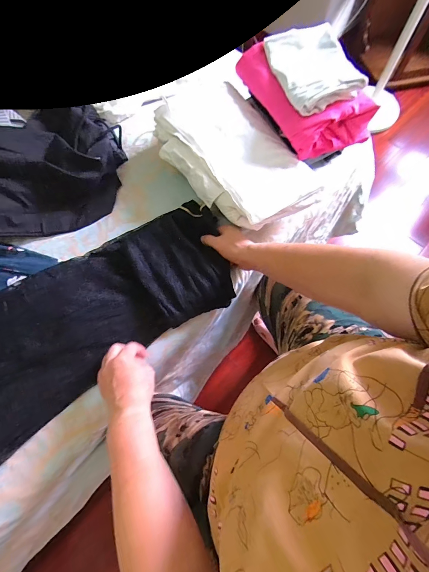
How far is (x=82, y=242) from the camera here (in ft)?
1.947

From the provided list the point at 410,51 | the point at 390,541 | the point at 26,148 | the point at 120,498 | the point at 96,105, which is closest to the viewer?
the point at 390,541

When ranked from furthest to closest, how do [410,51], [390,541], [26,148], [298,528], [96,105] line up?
[410,51] > [96,105] > [26,148] > [298,528] > [390,541]

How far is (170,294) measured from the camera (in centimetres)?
51.7

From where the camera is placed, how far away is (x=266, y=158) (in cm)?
57.3

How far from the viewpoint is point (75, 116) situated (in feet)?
1.906

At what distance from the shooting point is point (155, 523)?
12.82 inches

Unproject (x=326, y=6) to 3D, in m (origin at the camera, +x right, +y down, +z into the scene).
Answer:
(0.602, -1.496, 1.496)

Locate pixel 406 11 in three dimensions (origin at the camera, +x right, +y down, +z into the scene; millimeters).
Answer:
(822, -1174, 1192)

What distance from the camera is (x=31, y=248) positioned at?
583 millimetres

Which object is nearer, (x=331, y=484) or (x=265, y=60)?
(x=331, y=484)

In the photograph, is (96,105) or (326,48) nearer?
(326,48)

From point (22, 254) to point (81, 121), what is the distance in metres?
0.305

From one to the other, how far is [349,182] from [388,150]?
1.526m

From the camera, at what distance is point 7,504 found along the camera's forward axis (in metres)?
0.443

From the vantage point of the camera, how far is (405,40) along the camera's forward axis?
4.146ft

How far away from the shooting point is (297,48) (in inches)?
23.09

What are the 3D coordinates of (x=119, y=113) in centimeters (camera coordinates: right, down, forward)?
(-24.3, -44.1, 71.5)

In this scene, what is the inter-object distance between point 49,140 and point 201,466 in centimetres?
69.0

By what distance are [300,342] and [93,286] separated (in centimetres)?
42.0

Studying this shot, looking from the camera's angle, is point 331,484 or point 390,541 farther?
point 331,484

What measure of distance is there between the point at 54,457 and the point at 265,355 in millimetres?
758

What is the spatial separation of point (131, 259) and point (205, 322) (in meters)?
0.191
